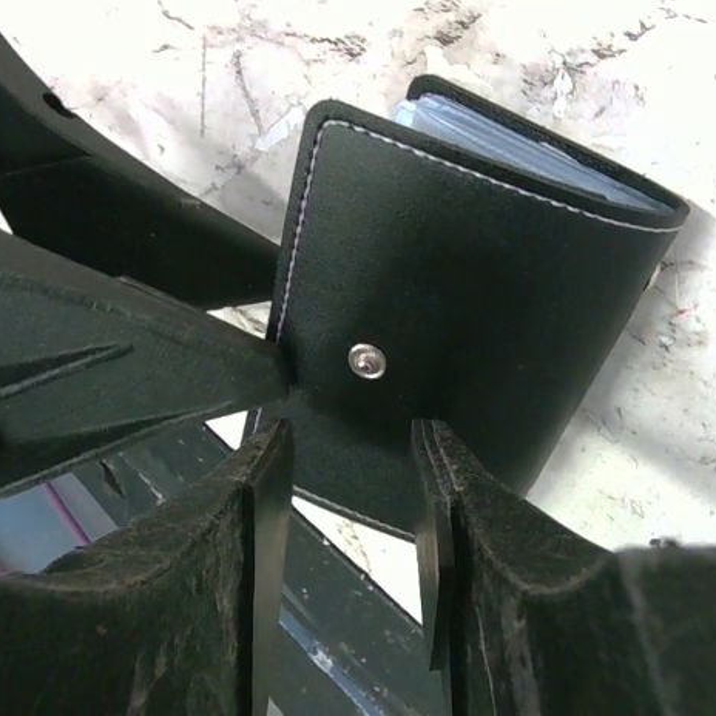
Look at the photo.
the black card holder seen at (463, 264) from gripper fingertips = 1.8 inches.
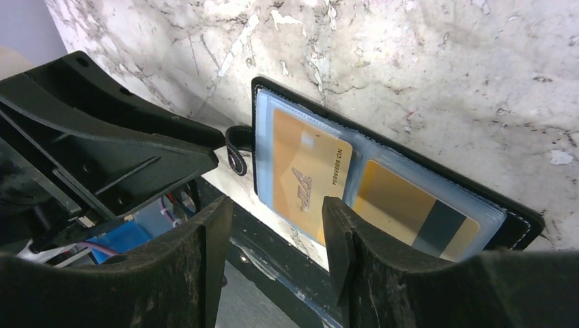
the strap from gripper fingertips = 3.2 inches.
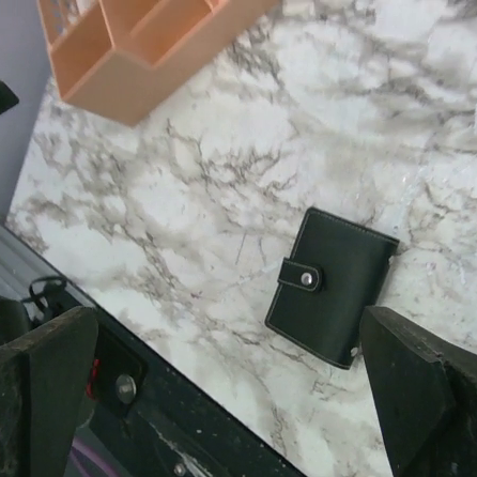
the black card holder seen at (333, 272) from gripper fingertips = 8.3 inches.
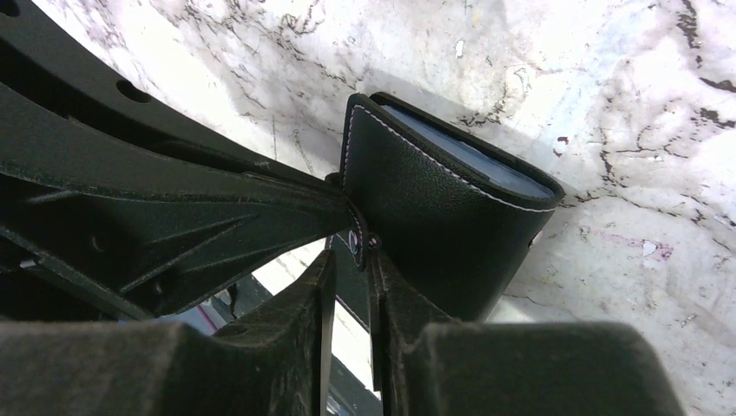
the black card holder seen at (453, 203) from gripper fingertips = 2.1 inches.
